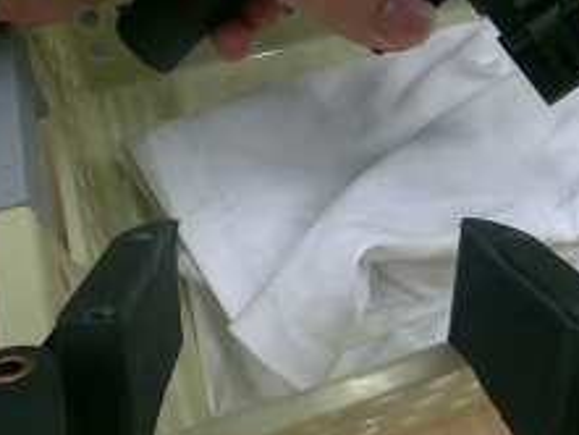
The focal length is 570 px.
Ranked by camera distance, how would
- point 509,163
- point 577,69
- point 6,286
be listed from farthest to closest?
point 509,163 → point 577,69 → point 6,286

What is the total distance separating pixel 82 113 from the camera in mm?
250

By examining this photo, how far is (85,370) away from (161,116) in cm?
20.5

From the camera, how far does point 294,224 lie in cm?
18.9

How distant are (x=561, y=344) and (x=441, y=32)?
235 mm

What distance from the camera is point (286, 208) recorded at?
0.19 m

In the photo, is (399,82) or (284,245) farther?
(399,82)

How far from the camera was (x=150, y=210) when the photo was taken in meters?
0.23

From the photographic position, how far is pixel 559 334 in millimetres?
68

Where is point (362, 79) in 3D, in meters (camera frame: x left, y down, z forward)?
(-0.032, -0.060, 0.252)

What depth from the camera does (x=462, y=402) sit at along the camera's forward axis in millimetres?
164

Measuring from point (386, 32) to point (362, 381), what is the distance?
90 millimetres

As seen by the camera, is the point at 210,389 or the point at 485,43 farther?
the point at 485,43

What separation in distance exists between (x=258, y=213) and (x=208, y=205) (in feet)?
0.06

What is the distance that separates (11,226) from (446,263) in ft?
0.41

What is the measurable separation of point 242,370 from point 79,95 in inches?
6.04

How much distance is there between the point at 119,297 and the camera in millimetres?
72

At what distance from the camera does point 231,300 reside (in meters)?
0.17

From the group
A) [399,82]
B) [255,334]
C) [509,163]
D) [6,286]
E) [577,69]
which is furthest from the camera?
[399,82]

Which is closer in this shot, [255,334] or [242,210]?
[255,334]

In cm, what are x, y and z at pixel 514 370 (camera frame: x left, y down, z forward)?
(-3.1, 2.1, 7.8)

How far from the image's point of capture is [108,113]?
26.0cm

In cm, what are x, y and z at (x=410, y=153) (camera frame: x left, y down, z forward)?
(-4.1, -2.2, 19.6)
